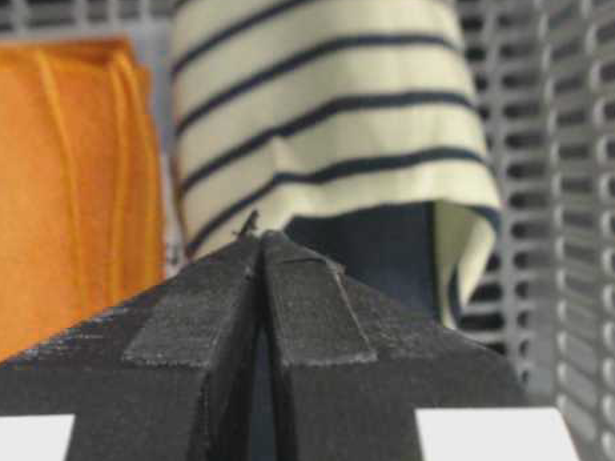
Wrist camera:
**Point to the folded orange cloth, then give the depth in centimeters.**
<28, 193>, 29 centimetres

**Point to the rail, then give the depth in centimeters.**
rail not found

